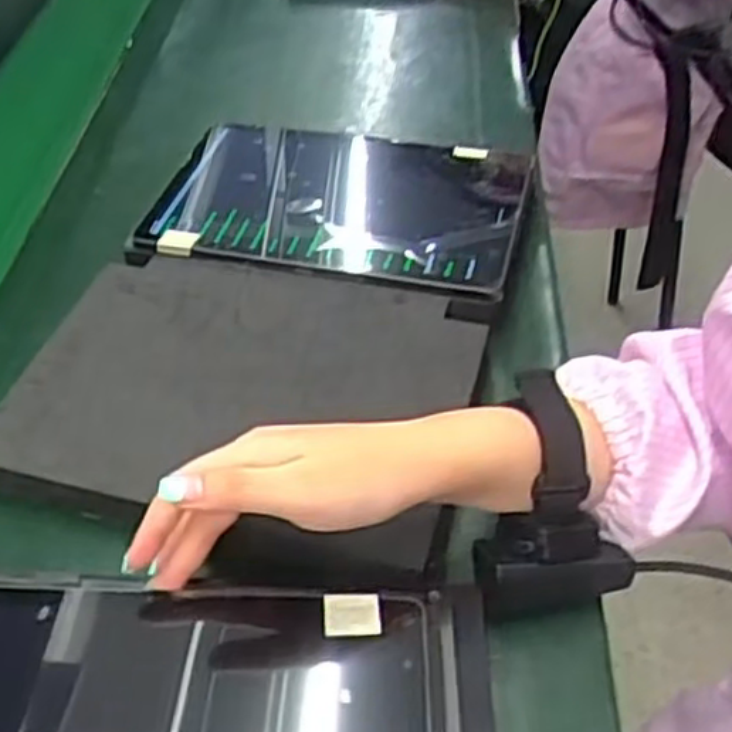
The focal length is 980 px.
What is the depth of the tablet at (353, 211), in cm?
70.6
